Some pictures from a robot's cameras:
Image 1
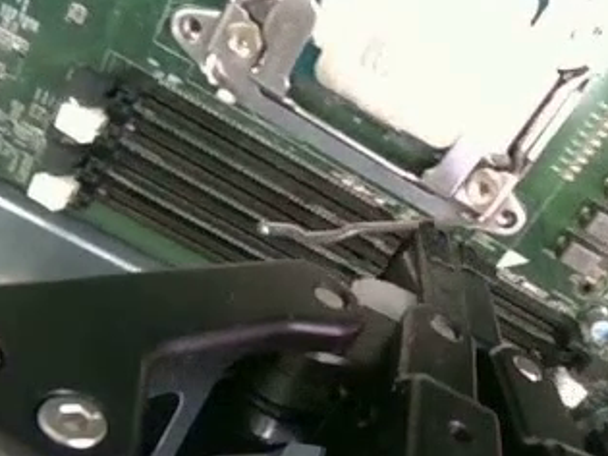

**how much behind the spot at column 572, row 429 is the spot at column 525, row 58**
7.4 cm

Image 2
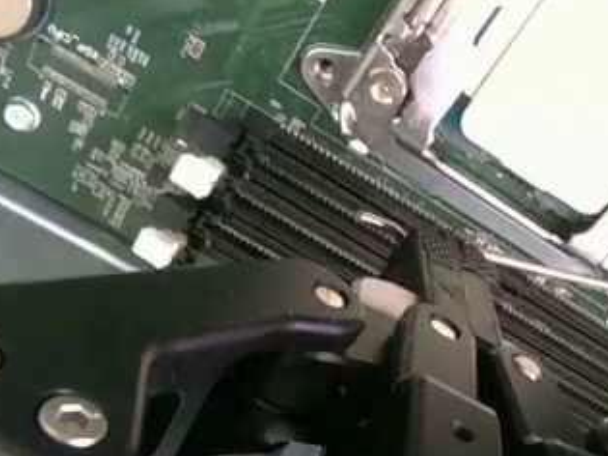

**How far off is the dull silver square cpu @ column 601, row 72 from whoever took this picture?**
15.2 cm

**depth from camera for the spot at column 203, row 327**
9.2 cm

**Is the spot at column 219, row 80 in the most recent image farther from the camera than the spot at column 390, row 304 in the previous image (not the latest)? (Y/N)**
Y

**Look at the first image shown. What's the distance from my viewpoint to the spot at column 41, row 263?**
20.5 cm

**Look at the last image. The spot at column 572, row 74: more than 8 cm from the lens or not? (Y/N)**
Y

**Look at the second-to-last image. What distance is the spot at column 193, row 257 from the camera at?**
22.0 cm

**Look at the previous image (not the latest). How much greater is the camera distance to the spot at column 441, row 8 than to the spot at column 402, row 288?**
3.6 cm

